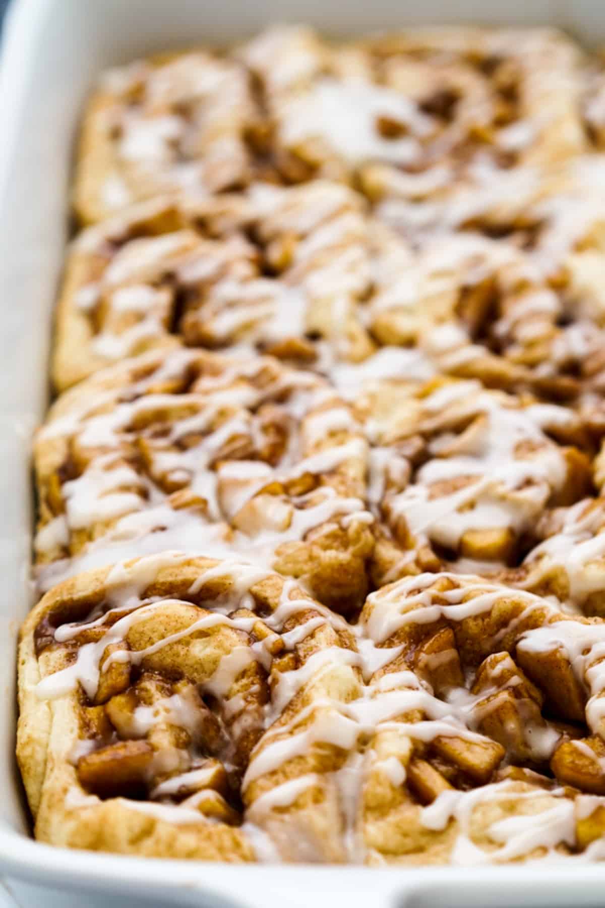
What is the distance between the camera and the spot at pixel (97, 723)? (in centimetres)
around 32.1 cm
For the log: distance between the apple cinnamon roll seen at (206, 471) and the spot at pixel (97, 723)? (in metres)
around 0.078 m
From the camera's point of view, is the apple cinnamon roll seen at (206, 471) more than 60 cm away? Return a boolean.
false
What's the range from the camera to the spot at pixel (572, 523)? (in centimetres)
around 35.8 cm
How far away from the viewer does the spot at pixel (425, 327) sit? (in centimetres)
around 42.0 cm
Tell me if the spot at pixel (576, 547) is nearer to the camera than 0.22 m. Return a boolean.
false
